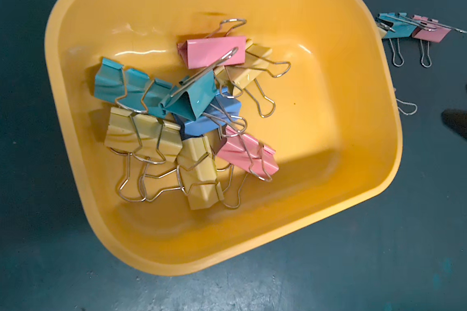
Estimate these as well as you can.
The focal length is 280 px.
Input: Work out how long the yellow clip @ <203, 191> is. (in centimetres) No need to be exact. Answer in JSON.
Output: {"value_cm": 5}
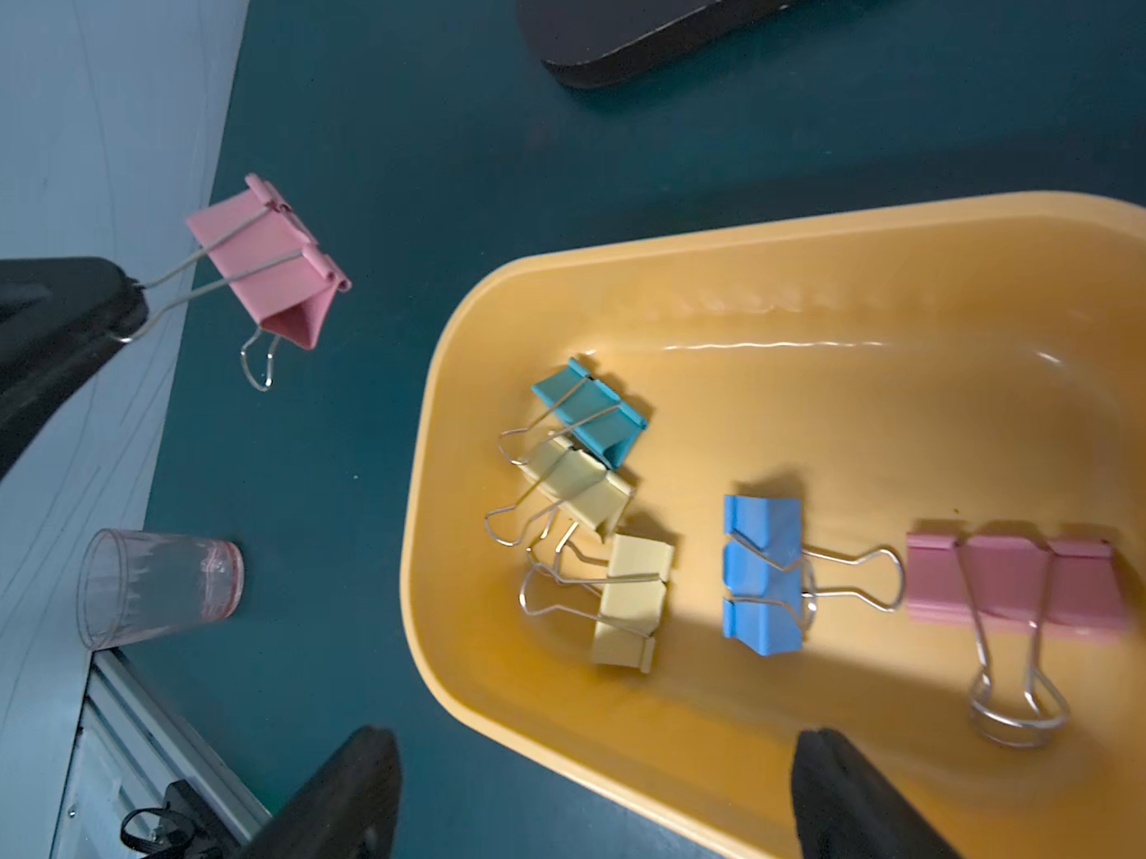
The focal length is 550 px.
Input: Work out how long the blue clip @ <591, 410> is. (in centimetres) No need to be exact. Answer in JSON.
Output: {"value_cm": 5}
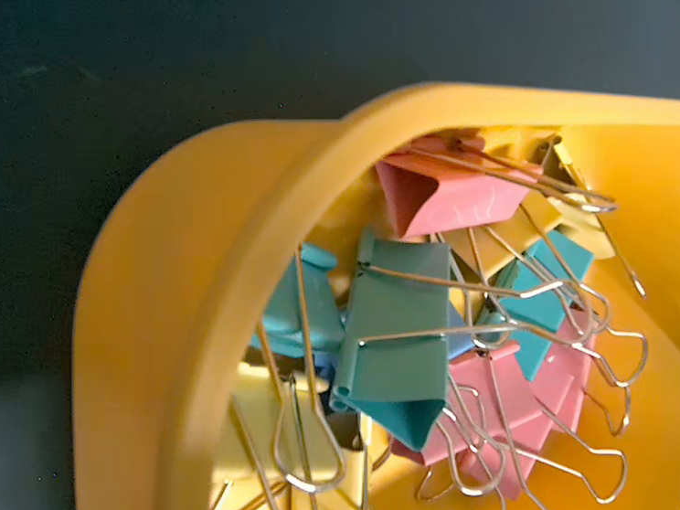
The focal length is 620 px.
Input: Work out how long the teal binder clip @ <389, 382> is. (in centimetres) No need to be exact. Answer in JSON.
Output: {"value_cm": 5}
